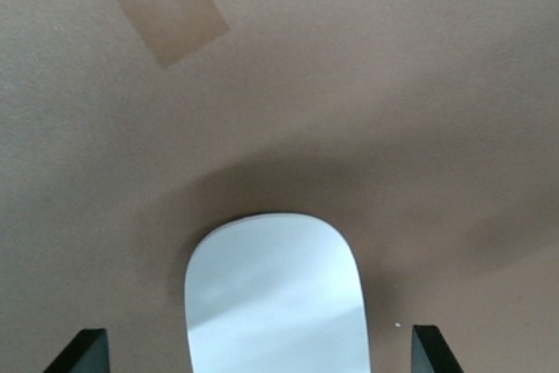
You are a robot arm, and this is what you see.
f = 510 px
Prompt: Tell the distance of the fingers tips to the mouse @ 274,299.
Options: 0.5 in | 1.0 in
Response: 0.5 in

